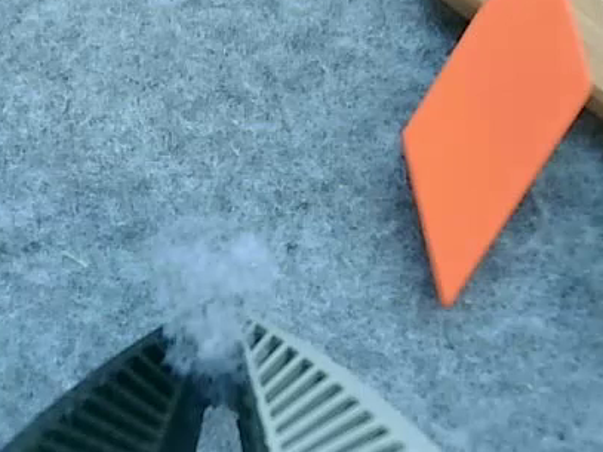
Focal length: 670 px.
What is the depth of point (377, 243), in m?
0.129
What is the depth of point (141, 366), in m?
0.108
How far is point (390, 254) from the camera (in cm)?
12.8
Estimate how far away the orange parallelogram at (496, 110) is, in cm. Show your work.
Physical size ≈ 2.3 cm
Edge pixels: (439, 74), (555, 148)
Size in pixels = √((555 − 439)² + (148 − 74)²) = 138 px
Depth = focal length × physical size / size in pixels = 670 × 2.3 / 138 = 11.2 cm
